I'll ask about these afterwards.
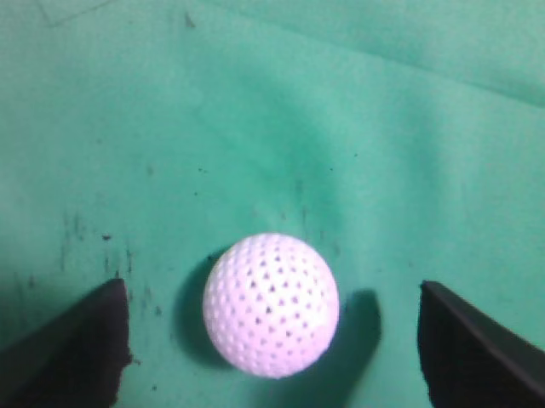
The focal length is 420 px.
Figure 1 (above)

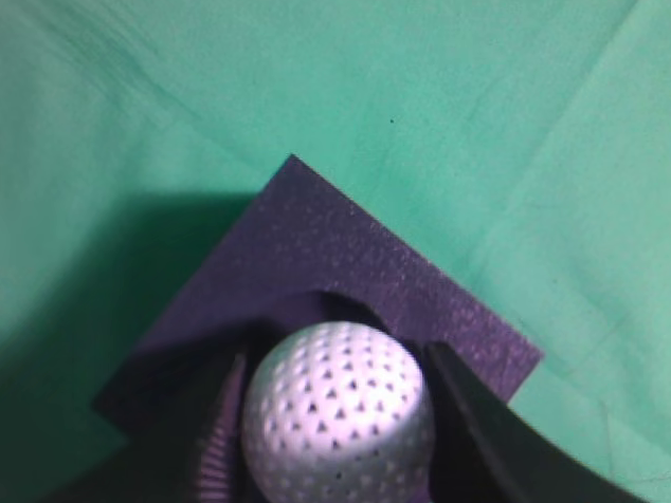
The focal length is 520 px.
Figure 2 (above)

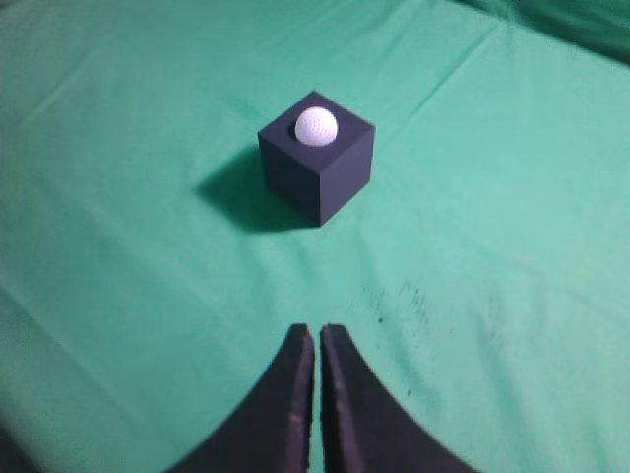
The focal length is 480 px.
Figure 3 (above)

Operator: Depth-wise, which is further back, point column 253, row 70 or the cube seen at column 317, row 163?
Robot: point column 253, row 70
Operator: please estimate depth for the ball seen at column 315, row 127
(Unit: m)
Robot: ~0.442 m
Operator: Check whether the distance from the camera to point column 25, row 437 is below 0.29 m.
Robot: no
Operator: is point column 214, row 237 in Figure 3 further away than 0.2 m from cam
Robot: yes
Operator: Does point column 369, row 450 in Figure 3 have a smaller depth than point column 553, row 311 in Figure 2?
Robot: yes
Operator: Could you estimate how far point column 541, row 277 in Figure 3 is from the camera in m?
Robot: ~0.453 m
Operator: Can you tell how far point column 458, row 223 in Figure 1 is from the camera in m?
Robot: ~0.157 m
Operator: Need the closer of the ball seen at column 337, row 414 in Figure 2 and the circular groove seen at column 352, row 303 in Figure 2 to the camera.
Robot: the ball
